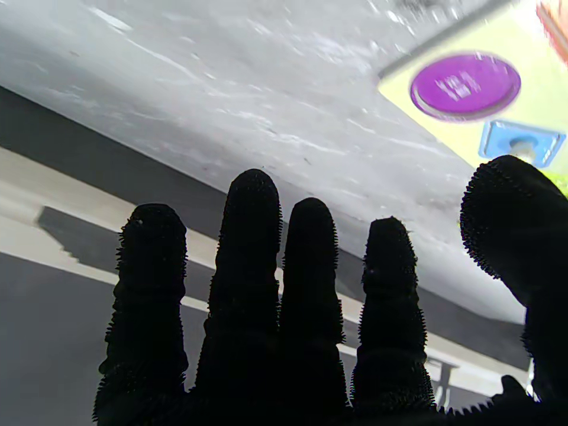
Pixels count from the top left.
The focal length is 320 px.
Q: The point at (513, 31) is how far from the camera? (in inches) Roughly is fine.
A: 5 in or so.
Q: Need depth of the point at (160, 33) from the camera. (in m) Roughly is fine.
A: About 0.19 m.
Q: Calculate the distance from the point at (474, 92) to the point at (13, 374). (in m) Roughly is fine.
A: 0.47 m or so.
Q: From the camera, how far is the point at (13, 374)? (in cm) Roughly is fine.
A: About 34 cm from the camera.
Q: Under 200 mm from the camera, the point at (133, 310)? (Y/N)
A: Y.
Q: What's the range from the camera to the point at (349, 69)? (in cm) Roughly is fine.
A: 17 cm.
